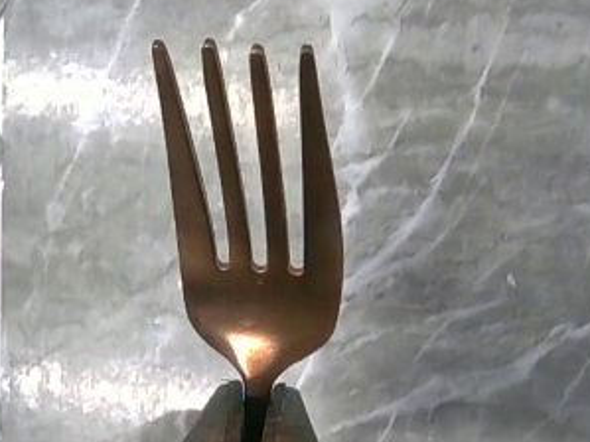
Looking at point (x=36, y=407) and the fork at (x=263, y=312), the one further back is point (x=36, y=407).
Looking at point (x=241, y=281) and point (x=375, y=176), what sits nearer the lens is point (x=241, y=281).
The range from the camera to point (x=295, y=421) is 4.8 inches.
